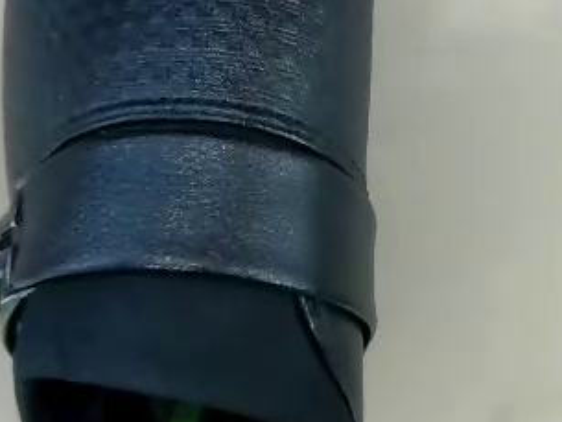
How much distance separates the camera from point x=126, y=19? Write numbers in words.
twelve centimetres
Depth of point x=205, y=304 from the viewer? Write numbers in words.
ten centimetres
How far apart, point to point, are point x=214, y=314 and point x=6, y=303? Write numbers in words.
four centimetres
Could you work out the distance between point x=190, y=352 and point x=524, y=43? Write numbers in words.
thirteen centimetres
